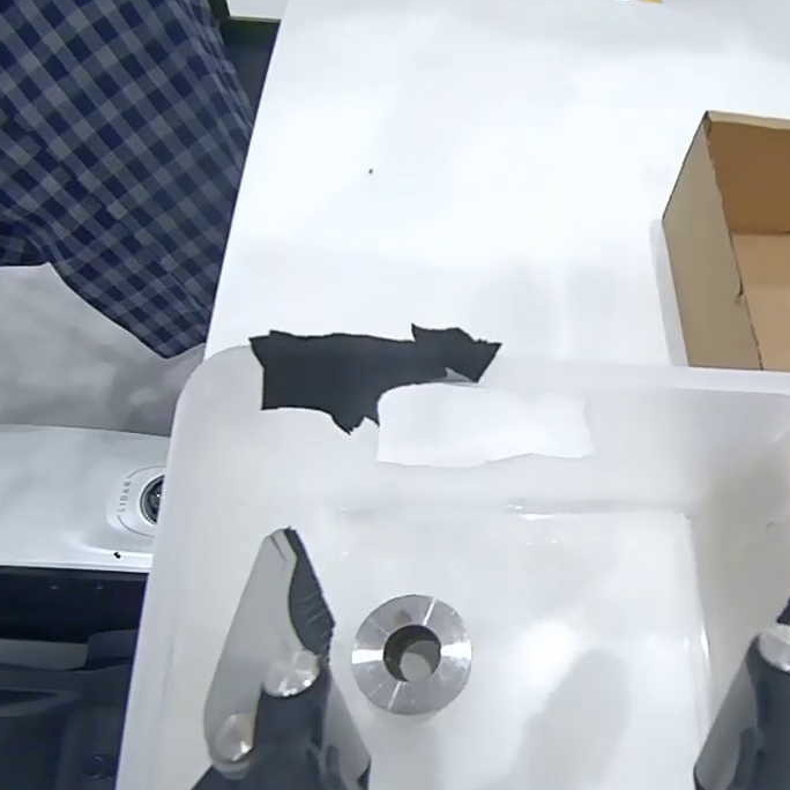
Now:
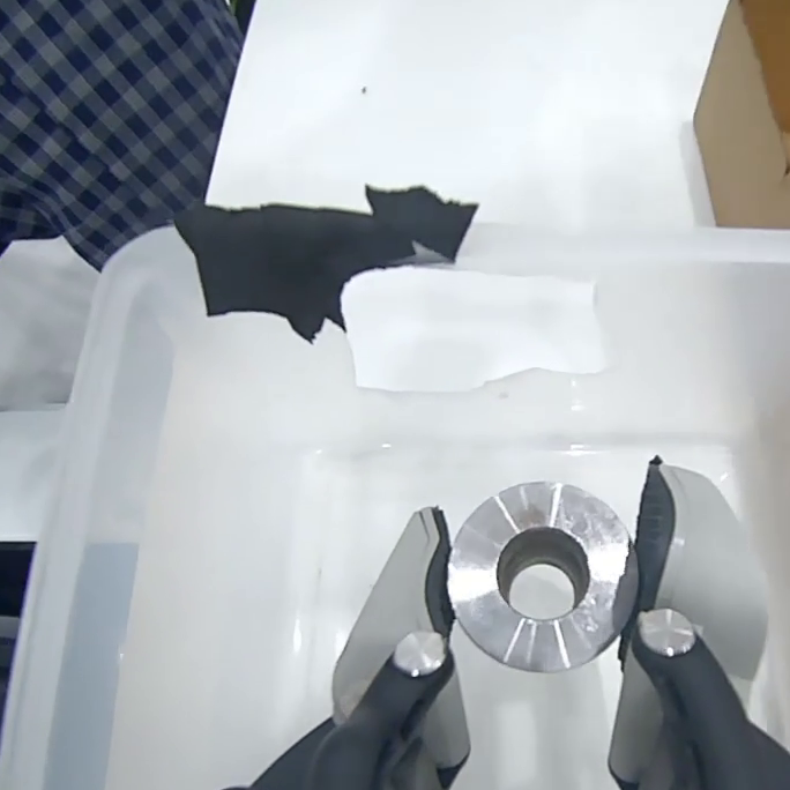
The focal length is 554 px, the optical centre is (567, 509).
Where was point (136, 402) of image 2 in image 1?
[210, 489]
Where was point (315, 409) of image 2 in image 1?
[334, 475]
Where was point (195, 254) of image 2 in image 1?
[263, 367]
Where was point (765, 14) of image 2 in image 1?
[727, 148]
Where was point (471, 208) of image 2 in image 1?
[496, 346]
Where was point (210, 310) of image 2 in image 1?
[265, 405]
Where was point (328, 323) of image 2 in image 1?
[366, 421]
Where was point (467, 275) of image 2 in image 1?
[486, 391]
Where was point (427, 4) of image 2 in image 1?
[429, 91]
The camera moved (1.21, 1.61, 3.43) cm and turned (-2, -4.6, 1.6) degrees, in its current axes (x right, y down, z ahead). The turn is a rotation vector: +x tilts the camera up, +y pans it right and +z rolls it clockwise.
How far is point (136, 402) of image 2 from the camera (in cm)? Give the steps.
Same point in image 1: (210, 489)
Lens distortion: too large to triangulate
Estimated depth ≈ 12.3 cm
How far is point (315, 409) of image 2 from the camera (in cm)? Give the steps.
Same point in image 1: (334, 475)
Lens distortion: small
Without the rotation = (334, 475) rotated by (2, 4.6, -1.6) degrees = (383, 463)
Parallax in x = 383 − 315 = 68 px
Pixels from centre = 383 − 567 = -184 px
Depth = (focal length × move right − pixels from centre × move ahead) ÷ parallax = (554 × 1.21 − (-184) × 3.43) ÷ 68 = (670.34 − (-631.12)) ÷ 68 = 1301.46 ÷ 68 = 19.1 cm
